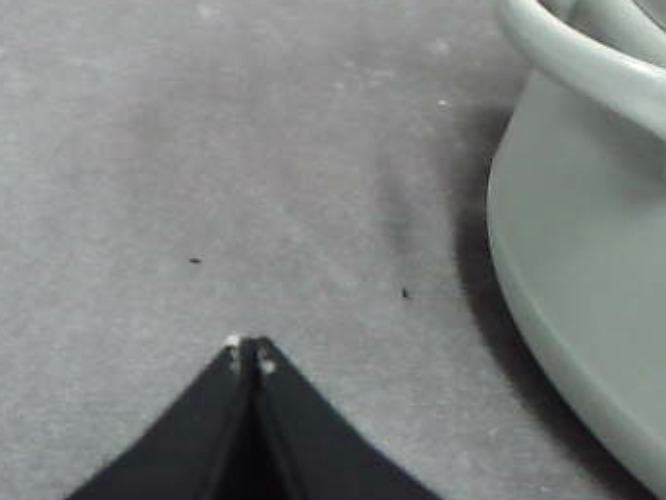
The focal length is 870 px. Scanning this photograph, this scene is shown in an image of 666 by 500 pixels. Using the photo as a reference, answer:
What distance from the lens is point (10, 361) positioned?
245mm

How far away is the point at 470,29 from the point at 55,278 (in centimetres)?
28.8

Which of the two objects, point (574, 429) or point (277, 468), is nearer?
point (277, 468)

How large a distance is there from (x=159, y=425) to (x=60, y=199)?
21.8 cm

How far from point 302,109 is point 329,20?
0.09 metres

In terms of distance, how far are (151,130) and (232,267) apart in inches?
3.31

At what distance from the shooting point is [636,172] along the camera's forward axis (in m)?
0.21

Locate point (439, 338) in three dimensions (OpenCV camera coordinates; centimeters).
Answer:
(3.4, 2.8, 28.9)

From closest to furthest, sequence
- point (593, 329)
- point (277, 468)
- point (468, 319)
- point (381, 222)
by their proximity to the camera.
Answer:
1. point (277, 468)
2. point (593, 329)
3. point (468, 319)
4. point (381, 222)

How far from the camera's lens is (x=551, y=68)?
0.19m

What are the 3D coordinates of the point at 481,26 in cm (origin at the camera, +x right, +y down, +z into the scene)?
(8.1, -12.2, 48.0)

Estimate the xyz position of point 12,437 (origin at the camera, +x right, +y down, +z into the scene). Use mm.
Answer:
(-84, 49, 228)

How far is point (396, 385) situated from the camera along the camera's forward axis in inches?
10.65

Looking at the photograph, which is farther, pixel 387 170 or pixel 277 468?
pixel 387 170

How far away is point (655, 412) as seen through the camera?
0.724 feet

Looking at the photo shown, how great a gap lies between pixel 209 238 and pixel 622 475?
14.6 cm

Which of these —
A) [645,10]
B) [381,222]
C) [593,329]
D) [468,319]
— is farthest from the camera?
[381,222]

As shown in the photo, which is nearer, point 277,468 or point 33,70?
point 277,468

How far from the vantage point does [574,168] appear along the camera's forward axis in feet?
0.77

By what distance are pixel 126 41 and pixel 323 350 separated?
0.20 meters

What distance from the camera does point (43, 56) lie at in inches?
14.55

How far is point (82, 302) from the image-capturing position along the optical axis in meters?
0.27

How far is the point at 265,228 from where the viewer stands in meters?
0.31
